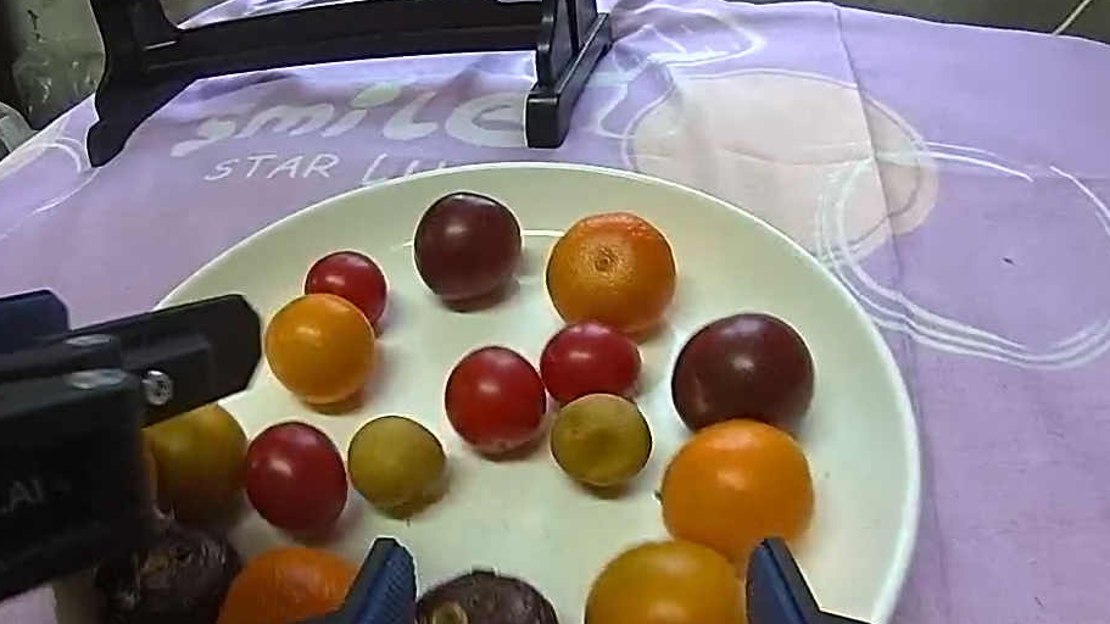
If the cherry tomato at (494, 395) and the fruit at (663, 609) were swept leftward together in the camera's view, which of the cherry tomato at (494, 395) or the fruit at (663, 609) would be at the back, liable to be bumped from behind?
the fruit
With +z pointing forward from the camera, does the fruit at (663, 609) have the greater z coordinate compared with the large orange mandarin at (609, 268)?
no
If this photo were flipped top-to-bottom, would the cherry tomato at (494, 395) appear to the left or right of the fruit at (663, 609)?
left
